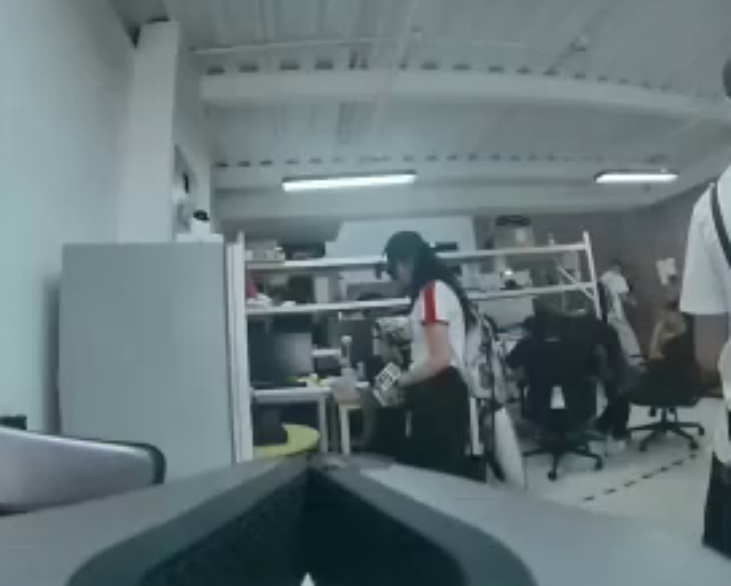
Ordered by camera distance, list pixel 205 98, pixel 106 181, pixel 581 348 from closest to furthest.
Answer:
1. pixel 106 181
2. pixel 205 98
3. pixel 581 348

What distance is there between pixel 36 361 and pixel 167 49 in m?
1.713

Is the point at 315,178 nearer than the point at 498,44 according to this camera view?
No

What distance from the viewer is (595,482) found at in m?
2.592

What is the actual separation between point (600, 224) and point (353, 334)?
356.0cm

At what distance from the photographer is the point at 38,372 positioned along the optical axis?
976 millimetres

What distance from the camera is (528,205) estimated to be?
14.940 feet

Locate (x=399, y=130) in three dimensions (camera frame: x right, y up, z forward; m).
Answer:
(0.328, 1.459, 3.502)

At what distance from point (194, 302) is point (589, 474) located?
117.50 inches

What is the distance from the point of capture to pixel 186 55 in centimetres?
198.1

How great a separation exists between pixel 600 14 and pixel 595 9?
8.1cm

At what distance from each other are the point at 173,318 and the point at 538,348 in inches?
105.76

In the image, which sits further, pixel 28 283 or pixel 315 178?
pixel 315 178

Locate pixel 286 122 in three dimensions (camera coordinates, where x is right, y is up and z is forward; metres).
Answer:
(-0.643, 1.427, 3.155)

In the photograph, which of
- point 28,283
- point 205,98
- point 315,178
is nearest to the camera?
point 28,283

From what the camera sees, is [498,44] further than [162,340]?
Yes

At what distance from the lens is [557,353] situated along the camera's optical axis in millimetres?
2946

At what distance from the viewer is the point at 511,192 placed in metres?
4.542

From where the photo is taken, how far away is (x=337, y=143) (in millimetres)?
3662

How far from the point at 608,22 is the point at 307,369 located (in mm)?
3570

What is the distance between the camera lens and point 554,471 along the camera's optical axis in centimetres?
284.2

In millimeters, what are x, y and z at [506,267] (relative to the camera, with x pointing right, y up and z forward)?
(1535, 261, 4371)

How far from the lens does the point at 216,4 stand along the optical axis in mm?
1747
